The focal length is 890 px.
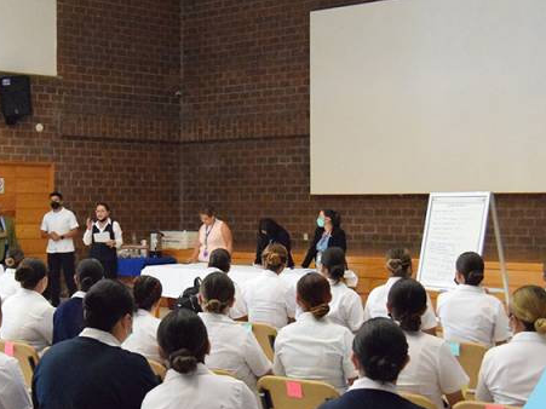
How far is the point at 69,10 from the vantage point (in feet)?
43.5

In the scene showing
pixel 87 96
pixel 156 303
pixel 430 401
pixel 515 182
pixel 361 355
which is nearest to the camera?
pixel 361 355

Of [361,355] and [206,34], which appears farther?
[206,34]

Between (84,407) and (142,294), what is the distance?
1.78m

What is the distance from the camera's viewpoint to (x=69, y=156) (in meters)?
13.4

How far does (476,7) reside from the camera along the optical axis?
11.7m

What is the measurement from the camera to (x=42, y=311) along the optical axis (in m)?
5.50

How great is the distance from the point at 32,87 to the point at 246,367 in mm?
9362

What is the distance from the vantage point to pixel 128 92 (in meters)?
14.2

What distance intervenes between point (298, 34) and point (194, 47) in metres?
2.10

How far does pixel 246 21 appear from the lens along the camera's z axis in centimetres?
1422

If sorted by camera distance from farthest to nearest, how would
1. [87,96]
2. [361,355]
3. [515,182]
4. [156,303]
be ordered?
[87,96]
[515,182]
[156,303]
[361,355]

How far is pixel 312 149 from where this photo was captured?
13.2m

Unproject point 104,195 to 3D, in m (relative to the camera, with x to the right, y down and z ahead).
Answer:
(-2.63, -0.14, 13.80)

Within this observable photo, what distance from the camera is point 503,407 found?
3415 millimetres

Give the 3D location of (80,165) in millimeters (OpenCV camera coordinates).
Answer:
(-2958, -605, 13529)

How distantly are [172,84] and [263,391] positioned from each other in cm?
1127

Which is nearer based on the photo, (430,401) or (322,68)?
(430,401)

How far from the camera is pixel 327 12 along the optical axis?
1304 centimetres

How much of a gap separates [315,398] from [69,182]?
1007cm

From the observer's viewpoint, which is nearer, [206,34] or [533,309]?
[533,309]

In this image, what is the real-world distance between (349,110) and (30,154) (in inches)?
184

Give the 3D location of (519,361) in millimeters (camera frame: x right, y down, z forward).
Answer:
(1031, 657, 3850)
